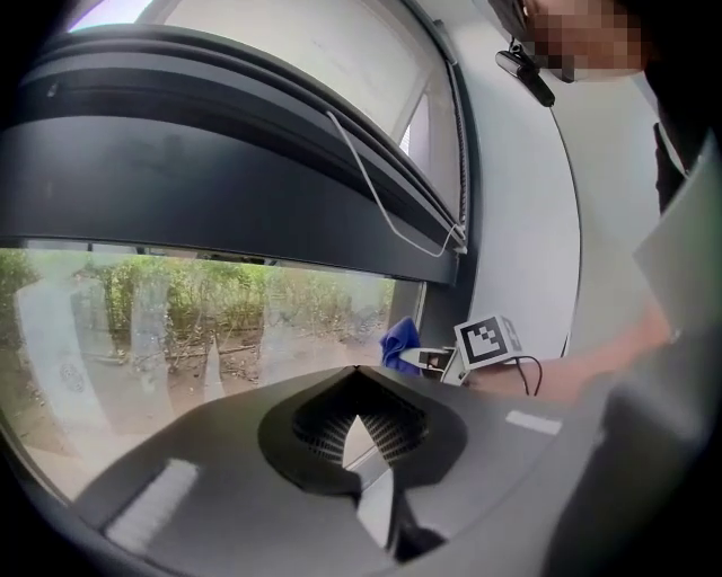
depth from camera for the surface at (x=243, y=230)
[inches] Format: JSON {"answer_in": 3.2}
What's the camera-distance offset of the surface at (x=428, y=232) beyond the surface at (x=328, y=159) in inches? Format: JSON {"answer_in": 5.0}
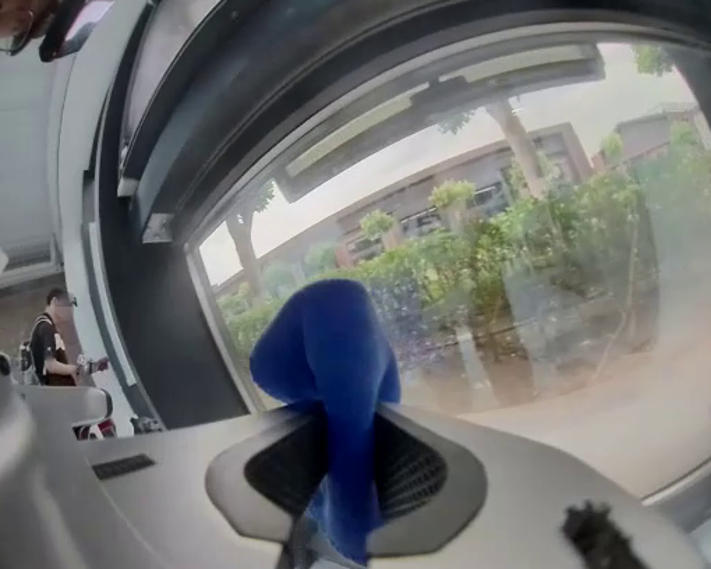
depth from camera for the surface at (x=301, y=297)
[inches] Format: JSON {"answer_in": 4.2}
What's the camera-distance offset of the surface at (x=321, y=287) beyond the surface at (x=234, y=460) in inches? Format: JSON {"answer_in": 2.5}
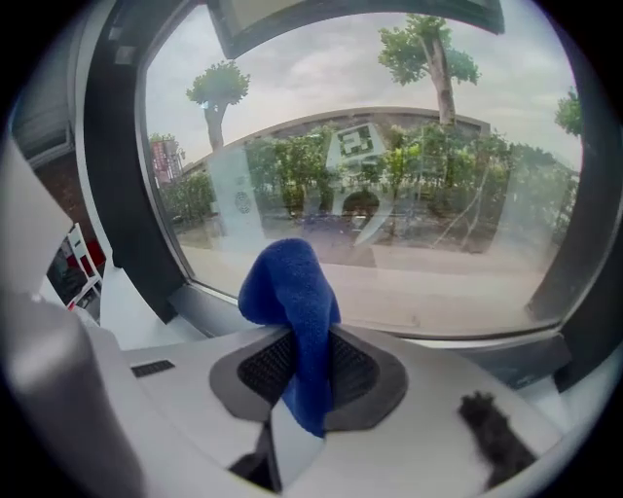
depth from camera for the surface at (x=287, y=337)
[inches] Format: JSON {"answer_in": 3.3}
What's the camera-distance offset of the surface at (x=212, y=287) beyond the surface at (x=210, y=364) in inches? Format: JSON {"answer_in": 10.7}
